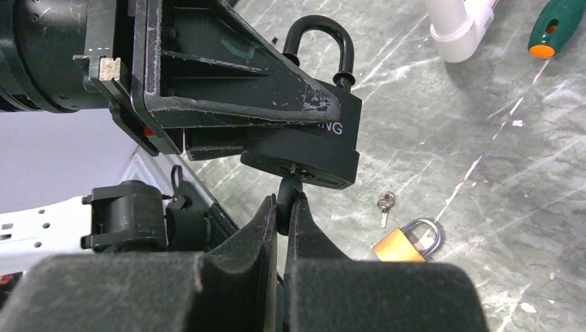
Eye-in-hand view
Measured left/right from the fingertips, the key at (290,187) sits 2 millimetres right.
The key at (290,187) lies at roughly 137 millimetres from the camera.
